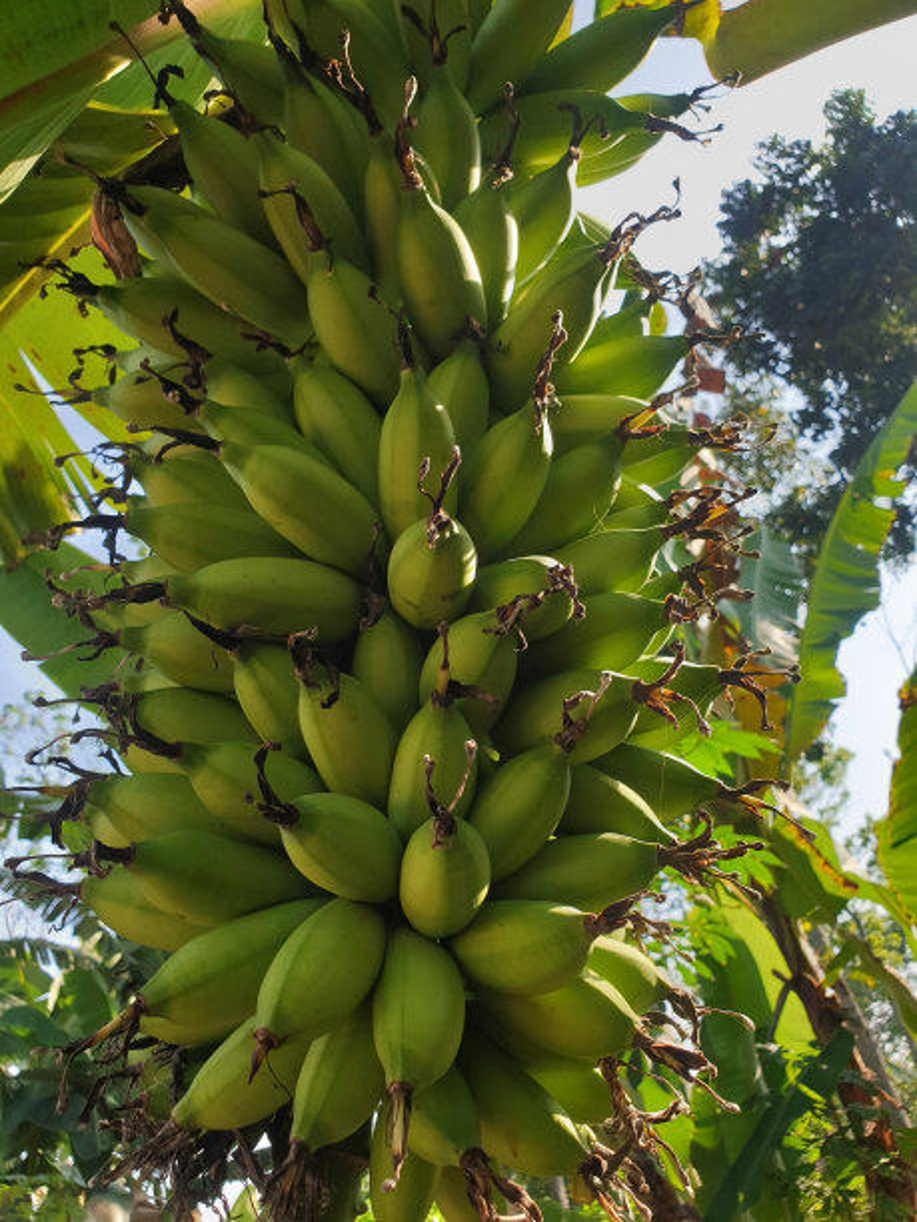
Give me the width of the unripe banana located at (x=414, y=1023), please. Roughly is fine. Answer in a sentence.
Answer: The unripe banana located at (x=414, y=1023) measures 38 mm across.
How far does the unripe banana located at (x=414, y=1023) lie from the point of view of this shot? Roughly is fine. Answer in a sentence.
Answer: The range from the camera to the unripe banana located at (x=414, y=1023) is 631 mm.
